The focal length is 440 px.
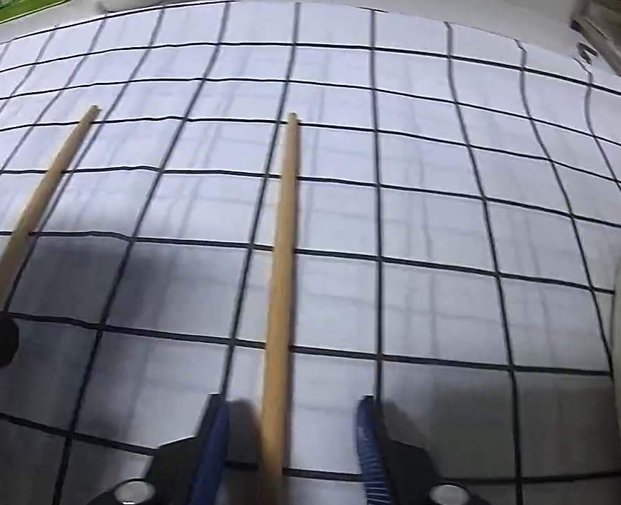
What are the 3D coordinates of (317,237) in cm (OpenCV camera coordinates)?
(0.3, -0.6, 16.6)

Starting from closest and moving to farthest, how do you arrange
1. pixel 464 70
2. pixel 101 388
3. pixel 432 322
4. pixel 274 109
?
1. pixel 101 388
2. pixel 432 322
3. pixel 274 109
4. pixel 464 70

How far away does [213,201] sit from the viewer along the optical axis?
0.176 m

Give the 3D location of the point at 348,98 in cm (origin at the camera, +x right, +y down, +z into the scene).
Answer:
(2.1, -8.3, 22.5)

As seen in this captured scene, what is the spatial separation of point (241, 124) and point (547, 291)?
0.157 metres

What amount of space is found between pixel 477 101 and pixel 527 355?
0.521 ft

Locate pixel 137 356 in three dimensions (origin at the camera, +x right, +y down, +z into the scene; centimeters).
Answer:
(-5.7, 3.3, 13.3)

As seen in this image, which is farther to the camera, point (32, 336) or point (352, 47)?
point (352, 47)

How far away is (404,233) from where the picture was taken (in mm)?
170

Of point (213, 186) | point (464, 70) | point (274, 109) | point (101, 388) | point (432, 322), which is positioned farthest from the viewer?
point (464, 70)

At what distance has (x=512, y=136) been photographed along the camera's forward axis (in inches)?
8.56

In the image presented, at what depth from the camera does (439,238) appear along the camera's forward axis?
16.9cm

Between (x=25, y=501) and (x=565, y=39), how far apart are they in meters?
0.517

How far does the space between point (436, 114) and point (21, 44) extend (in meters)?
0.313

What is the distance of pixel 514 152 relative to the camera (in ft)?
0.685

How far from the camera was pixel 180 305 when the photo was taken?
146 millimetres

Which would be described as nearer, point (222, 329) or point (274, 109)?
point (222, 329)

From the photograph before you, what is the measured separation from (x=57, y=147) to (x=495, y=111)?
0.241 meters

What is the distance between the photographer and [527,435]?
0.122 m

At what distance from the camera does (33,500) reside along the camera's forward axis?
10.0 cm

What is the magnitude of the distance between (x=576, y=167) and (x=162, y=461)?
23.7 centimetres

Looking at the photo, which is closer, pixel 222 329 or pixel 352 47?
pixel 222 329

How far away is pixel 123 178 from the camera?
0.183 metres
